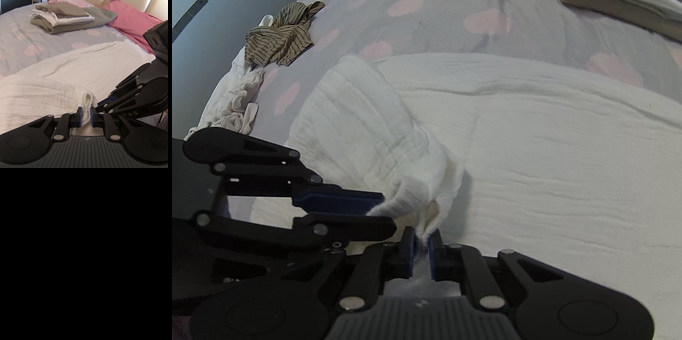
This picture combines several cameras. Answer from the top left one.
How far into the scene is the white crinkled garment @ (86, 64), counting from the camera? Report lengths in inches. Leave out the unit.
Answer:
11.3
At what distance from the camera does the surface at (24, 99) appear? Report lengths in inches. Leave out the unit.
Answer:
5.4
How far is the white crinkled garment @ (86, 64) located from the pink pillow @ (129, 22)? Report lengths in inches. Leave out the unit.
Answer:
21.7
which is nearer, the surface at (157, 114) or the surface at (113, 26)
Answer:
surface at (157, 114)
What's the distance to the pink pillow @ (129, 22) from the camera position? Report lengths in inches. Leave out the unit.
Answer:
20.6
